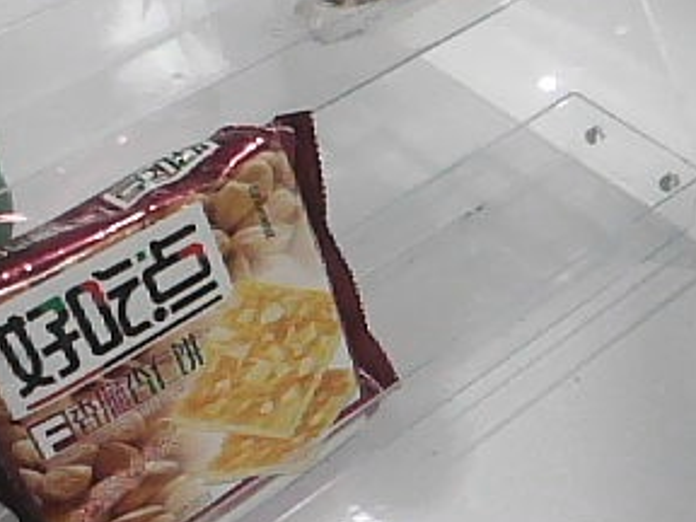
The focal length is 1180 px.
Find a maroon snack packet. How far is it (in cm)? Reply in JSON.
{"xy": [158, 354], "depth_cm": 37.3}
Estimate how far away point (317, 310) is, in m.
0.411
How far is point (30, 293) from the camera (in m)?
0.341
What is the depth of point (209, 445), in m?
0.400
